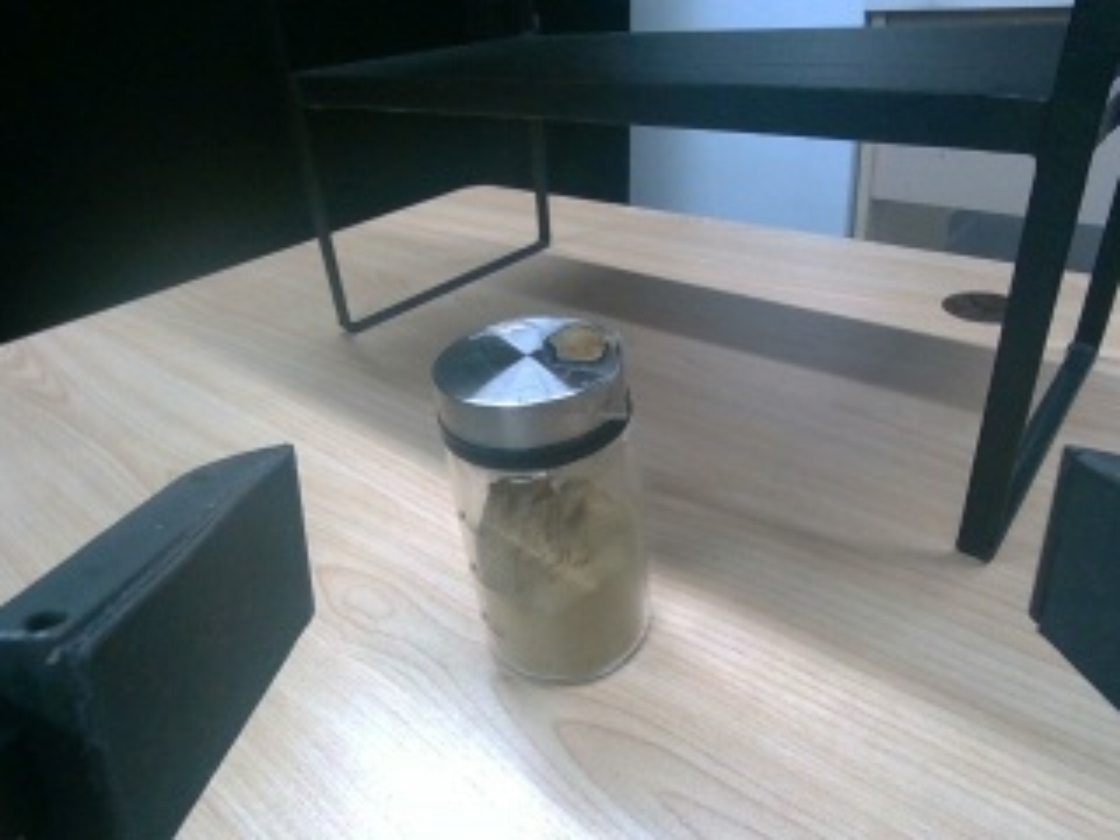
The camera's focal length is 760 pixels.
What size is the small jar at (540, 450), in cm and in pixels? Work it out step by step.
Real size: about 14.7 cm
Edge pixels: (520, 319), (575, 679)
Size in pixels = sqrt((575 - 520)^2 + (679 - 319)^2) = 364 px
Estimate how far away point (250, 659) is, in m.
0.08
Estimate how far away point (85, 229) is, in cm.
88.4
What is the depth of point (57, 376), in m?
0.62
